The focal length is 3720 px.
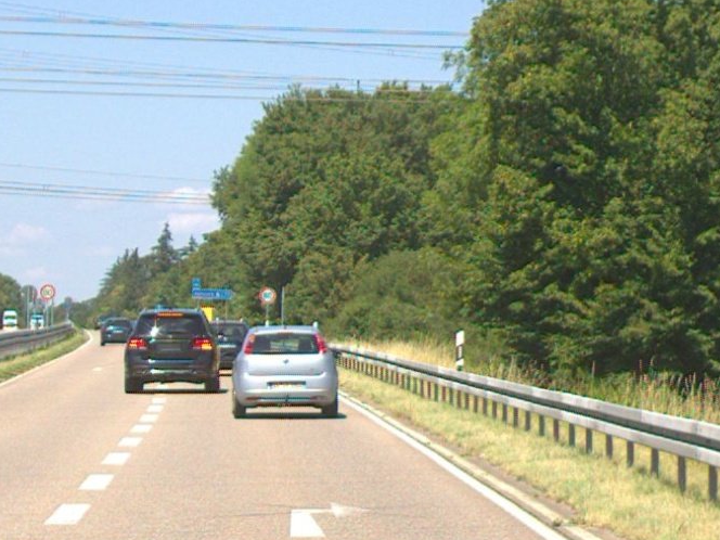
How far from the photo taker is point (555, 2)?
79.2m

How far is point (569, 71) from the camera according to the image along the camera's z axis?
7883 cm

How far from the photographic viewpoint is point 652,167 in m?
78.0

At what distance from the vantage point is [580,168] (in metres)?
79.6

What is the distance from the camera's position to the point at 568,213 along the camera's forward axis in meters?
79.2

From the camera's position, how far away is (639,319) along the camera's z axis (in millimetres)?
77547

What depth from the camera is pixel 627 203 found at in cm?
7905

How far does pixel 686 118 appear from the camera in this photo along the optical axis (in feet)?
252
